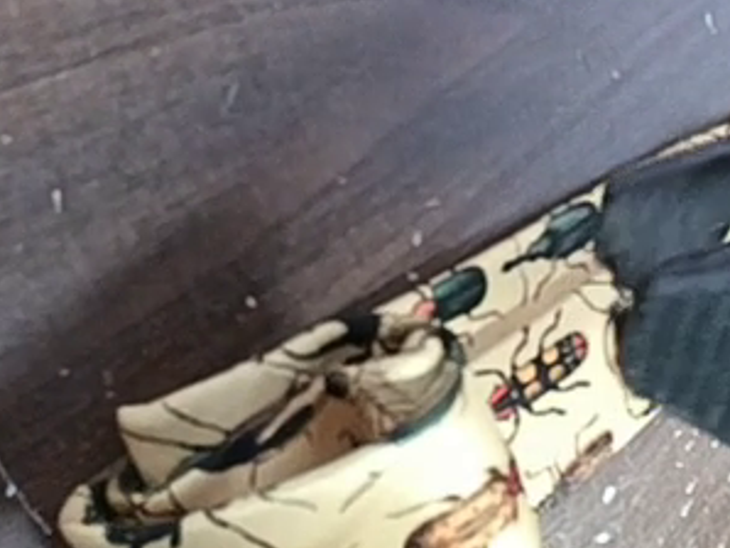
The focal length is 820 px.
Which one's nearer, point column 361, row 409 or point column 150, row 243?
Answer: point column 361, row 409
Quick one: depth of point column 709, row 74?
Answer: 22.1cm
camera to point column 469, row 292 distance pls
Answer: 14.8cm
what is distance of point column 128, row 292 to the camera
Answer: 11.5cm
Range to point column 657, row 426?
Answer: 19.1cm
